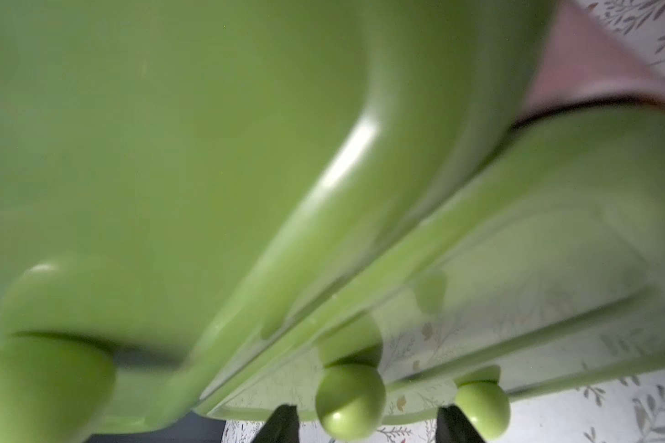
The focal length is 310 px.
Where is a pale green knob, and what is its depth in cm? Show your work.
Pixel: (351, 393)
Opposite edges: (315, 402), (384, 402)
Apparent size = 384 − 315 = 69 px
Physical size ≈ 2.2 cm
Depth = focal length × physical size ÷ apparent size = 310 × 2.2 ÷ 69 = 9.9 cm
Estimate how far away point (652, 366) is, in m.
0.116
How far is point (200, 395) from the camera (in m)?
0.098
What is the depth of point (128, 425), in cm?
11.6
